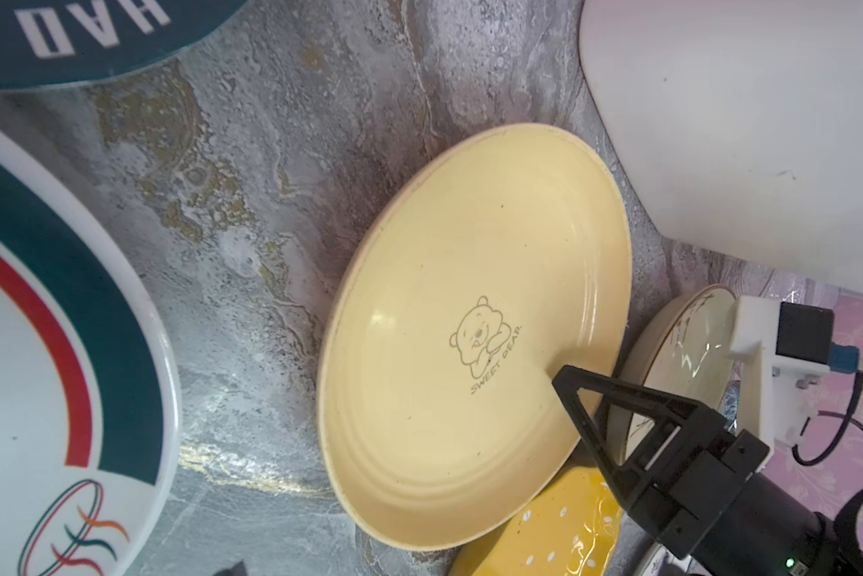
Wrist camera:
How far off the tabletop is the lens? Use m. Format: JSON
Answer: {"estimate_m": 0.167}
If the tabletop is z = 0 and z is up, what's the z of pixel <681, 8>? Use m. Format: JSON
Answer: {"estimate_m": 0.053}
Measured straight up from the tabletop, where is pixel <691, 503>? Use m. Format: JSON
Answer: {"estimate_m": 0.107}
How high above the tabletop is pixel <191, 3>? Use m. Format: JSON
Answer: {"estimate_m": 0.015}
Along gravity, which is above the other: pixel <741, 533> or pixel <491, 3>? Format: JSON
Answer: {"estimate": "pixel <741, 533>"}
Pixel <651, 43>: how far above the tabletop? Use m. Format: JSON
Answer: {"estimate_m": 0.042}
